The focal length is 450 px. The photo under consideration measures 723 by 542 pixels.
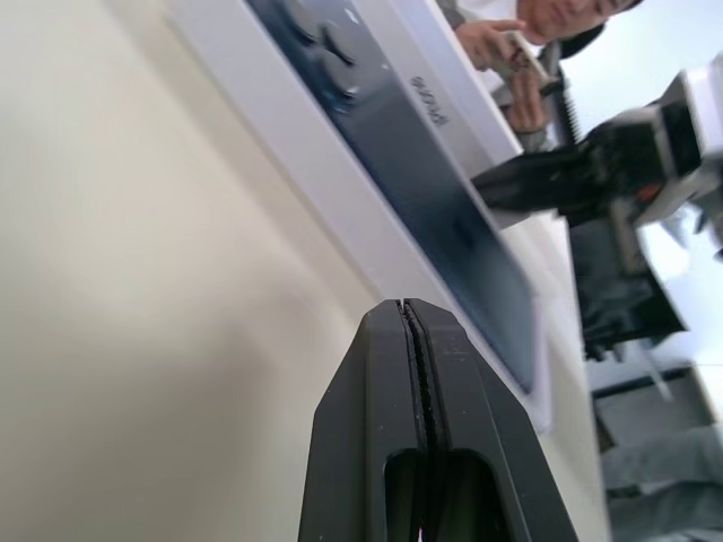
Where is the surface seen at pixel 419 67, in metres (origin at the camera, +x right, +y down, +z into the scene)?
(0.039, -0.138, 0.295)

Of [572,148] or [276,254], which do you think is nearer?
[276,254]

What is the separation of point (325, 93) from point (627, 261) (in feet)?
0.553

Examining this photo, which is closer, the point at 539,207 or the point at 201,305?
the point at 201,305

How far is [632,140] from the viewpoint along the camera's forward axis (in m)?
0.206

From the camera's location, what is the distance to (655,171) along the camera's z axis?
0.201 metres

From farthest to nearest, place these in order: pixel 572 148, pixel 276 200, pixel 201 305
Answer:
pixel 572 148
pixel 276 200
pixel 201 305

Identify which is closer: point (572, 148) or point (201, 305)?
point (201, 305)

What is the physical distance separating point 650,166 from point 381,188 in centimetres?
13.9

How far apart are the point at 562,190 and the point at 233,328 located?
0.189 meters

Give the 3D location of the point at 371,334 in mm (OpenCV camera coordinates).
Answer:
(2, 10, 77)

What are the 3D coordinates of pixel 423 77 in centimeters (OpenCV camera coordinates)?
(4.2, -13.3, 29.8)

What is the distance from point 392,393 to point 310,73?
4.65 inches

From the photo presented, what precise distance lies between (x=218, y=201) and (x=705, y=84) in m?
0.207

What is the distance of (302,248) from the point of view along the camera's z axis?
0.146m

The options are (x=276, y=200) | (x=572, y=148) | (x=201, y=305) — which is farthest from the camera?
(x=572, y=148)

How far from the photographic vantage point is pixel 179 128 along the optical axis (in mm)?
131

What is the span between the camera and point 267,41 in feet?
0.447

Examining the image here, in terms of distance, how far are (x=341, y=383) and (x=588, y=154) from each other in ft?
0.674

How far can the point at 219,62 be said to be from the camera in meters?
0.148

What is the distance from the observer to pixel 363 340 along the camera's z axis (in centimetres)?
7.8

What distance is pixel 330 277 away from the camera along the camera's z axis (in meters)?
0.151

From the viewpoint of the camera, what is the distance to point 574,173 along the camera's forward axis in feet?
0.736
